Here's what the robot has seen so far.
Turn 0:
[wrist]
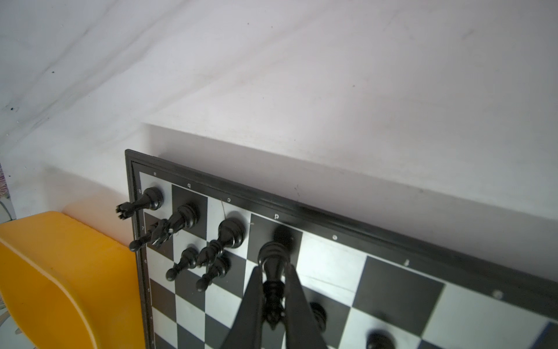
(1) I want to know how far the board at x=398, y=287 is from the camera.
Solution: 102 mm
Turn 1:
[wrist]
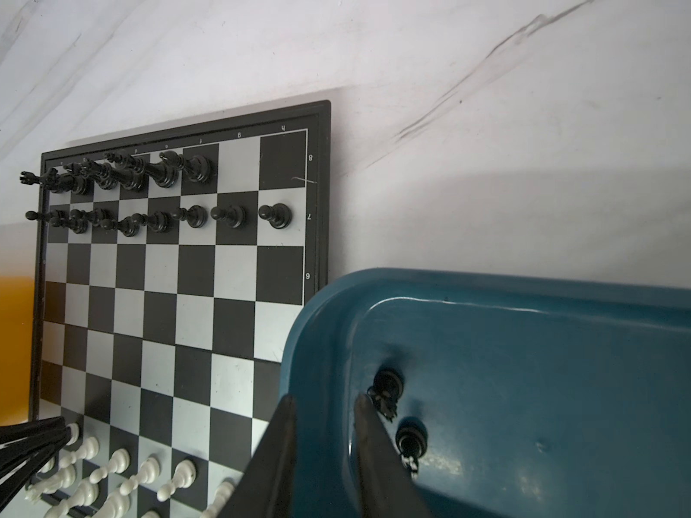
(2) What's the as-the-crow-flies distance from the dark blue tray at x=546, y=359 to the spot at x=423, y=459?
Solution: 87 mm
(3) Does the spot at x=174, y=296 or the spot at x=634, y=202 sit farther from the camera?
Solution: the spot at x=174, y=296
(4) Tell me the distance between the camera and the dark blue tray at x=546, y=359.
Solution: 163 mm
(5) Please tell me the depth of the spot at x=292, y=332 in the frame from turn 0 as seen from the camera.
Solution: 58 mm
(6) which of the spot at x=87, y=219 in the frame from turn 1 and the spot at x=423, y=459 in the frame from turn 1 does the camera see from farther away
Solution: the spot at x=87, y=219 in the frame from turn 1
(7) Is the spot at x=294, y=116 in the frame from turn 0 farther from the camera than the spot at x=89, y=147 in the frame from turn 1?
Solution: no
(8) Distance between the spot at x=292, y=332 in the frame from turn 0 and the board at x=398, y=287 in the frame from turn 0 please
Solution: 76 mm
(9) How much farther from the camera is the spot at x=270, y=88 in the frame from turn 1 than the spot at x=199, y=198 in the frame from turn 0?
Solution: 70 mm
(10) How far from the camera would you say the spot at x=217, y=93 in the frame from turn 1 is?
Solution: 229 mm
